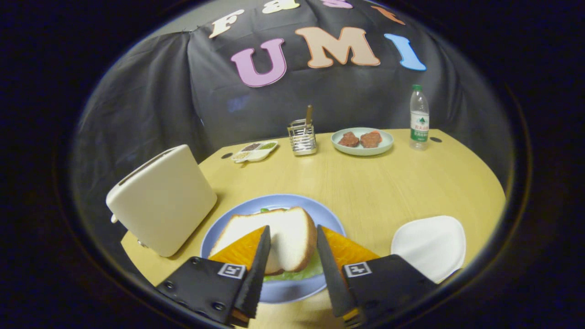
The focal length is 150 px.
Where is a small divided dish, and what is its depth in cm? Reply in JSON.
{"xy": [255, 151], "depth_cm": 55.7}
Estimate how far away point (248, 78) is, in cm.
63.5
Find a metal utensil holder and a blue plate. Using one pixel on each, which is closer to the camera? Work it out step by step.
Metal utensil holder: at (302, 136), depth ≈ 46.2 cm
Blue plate: at (292, 201), depth ≈ 24.2 cm
Depths: 24.2 < 46.2
Answer: blue plate
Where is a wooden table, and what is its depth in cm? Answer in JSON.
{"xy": [388, 183], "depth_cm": 27.0}
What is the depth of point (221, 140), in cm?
84.0
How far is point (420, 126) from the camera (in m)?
0.312
